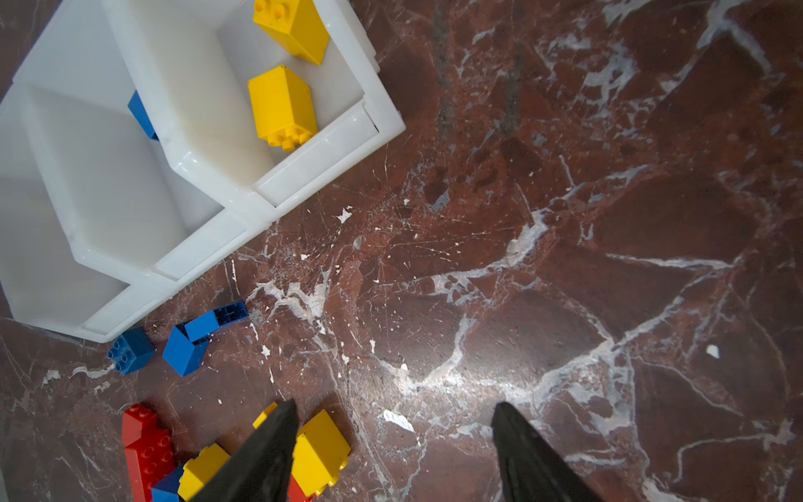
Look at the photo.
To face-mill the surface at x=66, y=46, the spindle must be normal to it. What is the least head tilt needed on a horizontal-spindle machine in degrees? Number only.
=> 4
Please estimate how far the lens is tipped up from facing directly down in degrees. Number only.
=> 17
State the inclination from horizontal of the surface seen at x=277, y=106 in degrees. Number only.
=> 1
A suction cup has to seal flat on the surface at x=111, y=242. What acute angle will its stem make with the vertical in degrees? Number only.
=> 89
